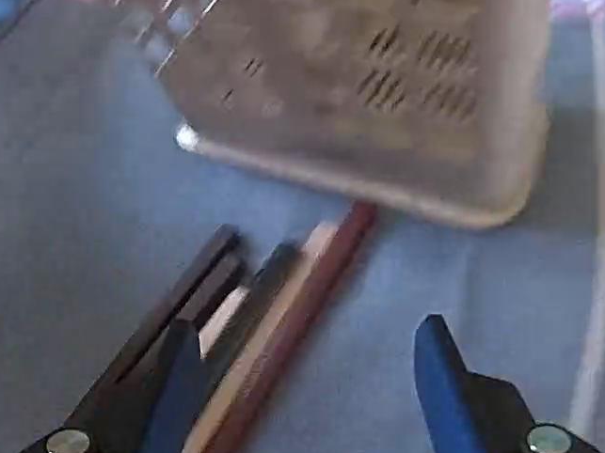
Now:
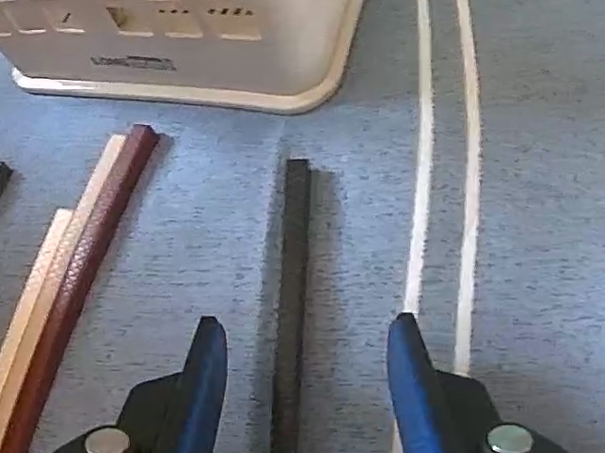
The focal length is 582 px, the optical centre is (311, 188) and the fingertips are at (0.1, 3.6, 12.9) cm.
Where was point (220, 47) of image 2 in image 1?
[425, 157]
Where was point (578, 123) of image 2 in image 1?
out of view
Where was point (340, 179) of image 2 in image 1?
[522, 306]
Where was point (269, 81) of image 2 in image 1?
[462, 196]
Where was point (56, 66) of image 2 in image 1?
[236, 136]
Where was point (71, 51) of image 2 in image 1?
[258, 127]
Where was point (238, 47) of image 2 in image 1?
[443, 161]
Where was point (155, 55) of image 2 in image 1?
[350, 151]
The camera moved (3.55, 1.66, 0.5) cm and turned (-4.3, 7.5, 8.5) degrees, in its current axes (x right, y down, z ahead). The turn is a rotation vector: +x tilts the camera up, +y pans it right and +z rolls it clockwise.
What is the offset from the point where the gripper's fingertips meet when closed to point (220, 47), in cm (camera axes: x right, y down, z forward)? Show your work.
Same point in image 1: (425, 157)
Lens distortion: small
Without the rotation = (425, 157) rotated by (4.3, -7.5, -8.5) degrees = (339, 103)
Shift in x = 339 - 220 = 119 px
Pixels from centre = 339 - 311 = 28 px
Depth = (focal length · move right - pixels from centre · move ahead) / shift = (582 · 3.55 - 28 · 0.5) / 119 = (2066.1 - 14) / 119 = 2052.1 / 119 = 17.2 cm
Right of the camera = (x - centre x) · depth / focal length = (220 - 311) · 17.2 / 582 = -2.7 cm
Down from the camera = (y - centre y) · depth / focal length = (47 - 188) · 17.2 / 582 = -4.2 cm
Offset = (right, down, depth) - fingertips = (-2.7, -4.2, 17.2) - (0.1, 3.6, 12.9) = (-2.8, -7.8, 4.3) cm
If I closed now, would that point be between the fingertips? no
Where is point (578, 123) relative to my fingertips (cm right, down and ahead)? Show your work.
Same point in image 1: out of view, so can't triangulate
Depth by eye ≈ 15.2 cm
Right of the camera ≈ 7.6 cm
Down from the camera ≈ -1.8 cm
Offset = (right, down, depth) - fingertips = (7.6, -1.8, 15.2) - (0.1, 3.6, 12.9) = (7.5, -5.4, 2.3) cm
If I closed now, would that point be between the fingertips? no
